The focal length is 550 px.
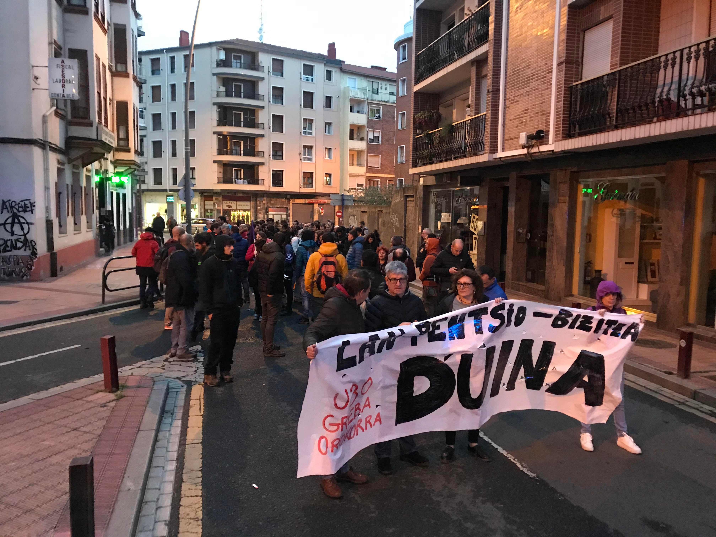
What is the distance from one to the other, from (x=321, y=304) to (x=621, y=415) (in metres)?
4.49

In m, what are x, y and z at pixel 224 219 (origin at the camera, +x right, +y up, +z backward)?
(-5.40, 1.98, -22.33)

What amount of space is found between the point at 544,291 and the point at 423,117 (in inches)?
368

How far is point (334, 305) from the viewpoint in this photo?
14.9 ft

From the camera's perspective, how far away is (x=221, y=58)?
2137 inches

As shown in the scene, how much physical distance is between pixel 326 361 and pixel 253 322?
293 inches

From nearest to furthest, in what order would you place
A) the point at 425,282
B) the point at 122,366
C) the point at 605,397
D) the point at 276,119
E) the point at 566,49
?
the point at 605,397, the point at 122,366, the point at 425,282, the point at 566,49, the point at 276,119

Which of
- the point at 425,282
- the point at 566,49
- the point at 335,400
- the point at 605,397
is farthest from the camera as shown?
the point at 566,49

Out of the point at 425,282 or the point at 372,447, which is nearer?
the point at 372,447

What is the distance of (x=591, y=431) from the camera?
18.5ft

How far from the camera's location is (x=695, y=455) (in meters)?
5.11

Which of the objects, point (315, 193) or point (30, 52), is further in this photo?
point (315, 193)

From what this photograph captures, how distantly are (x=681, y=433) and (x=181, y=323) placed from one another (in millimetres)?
6578

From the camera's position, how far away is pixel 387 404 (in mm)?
4535

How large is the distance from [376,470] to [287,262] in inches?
320

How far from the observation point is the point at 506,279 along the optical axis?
1647cm

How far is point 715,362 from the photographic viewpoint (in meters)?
8.31

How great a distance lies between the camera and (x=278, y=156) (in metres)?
56.6

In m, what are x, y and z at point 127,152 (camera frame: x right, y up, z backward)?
(-11.14, 5.60, -26.67)

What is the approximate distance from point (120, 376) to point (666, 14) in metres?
12.3

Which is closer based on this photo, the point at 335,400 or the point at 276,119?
the point at 335,400

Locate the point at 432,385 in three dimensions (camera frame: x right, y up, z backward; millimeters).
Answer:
(634, -996, -4723)

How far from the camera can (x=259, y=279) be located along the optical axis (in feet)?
28.6
